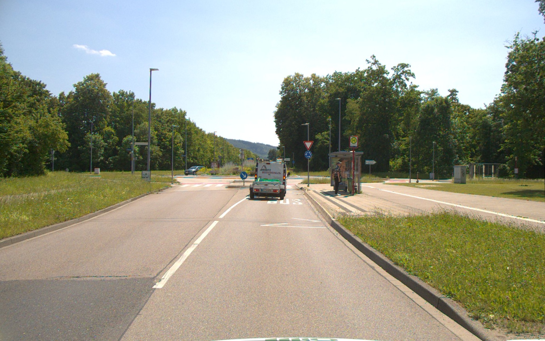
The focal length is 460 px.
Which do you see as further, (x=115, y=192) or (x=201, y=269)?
(x=115, y=192)

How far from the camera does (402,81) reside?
7966 centimetres

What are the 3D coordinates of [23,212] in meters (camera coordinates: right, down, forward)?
(-7.13, 1.21, 12.92)

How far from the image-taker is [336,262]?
7.66 m

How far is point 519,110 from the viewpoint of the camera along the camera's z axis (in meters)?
26.0

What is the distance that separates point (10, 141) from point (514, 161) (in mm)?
67264

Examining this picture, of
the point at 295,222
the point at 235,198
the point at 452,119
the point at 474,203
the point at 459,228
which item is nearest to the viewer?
the point at 459,228

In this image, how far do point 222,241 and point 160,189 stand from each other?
24.4m

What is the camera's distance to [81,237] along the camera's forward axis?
1042 cm

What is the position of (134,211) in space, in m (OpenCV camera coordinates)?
(-5.35, 1.58, 17.23)

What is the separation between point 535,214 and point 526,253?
753cm

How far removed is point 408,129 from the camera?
79.4m

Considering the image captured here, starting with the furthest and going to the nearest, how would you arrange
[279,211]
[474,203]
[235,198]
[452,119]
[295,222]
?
[452,119] → [235,198] → [474,203] → [279,211] → [295,222]

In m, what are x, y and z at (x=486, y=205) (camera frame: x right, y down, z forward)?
(8.10, 1.37, 17.70)

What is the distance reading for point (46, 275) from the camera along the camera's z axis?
6681mm

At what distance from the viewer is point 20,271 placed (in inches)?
271

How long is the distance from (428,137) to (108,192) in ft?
198

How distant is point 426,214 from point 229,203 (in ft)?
30.5

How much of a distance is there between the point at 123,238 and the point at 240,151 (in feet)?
119

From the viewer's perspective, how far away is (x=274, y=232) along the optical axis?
11.5 metres

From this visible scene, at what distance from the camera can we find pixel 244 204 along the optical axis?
20743 millimetres

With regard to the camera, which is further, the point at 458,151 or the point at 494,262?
the point at 458,151
